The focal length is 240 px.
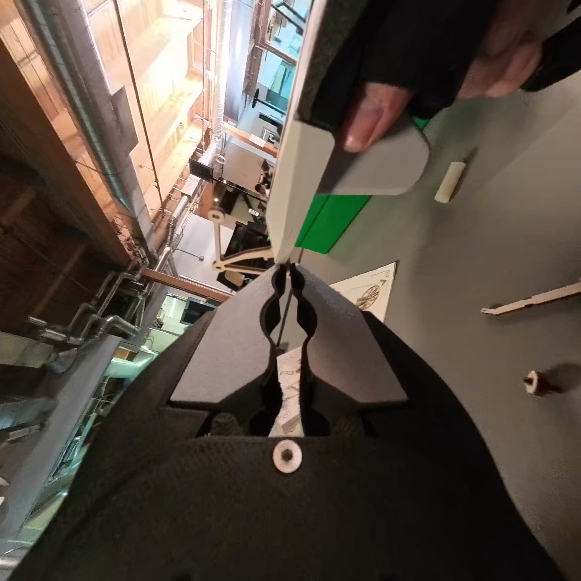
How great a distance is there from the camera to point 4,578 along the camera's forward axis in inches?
108.92

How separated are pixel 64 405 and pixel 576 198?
5657mm

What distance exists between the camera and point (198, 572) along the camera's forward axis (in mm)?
37

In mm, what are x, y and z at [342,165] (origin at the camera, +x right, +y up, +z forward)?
(21, 49, 97)

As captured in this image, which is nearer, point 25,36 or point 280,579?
point 280,579

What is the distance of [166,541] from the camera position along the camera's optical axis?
0.04m

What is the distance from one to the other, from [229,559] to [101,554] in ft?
0.07

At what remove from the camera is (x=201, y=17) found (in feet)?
13.97

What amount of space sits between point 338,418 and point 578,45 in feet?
0.50

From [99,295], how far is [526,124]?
18.067 ft

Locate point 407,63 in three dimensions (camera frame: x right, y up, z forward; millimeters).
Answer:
(34, 65, 70)

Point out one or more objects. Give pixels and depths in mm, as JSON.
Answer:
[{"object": "peg", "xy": [534, 382], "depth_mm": 93}, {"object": "white block", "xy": [449, 180], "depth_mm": 177}, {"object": "grey table", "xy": [471, 251], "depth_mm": 147}, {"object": "wooden strip", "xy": [534, 300], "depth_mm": 105}]

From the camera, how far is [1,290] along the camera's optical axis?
3.00 m

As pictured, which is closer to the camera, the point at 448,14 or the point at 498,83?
the point at 448,14

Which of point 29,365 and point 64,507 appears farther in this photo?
point 29,365

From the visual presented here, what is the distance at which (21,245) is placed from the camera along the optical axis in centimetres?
305.1

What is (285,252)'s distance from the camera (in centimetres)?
12.1

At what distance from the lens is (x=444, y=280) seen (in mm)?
159
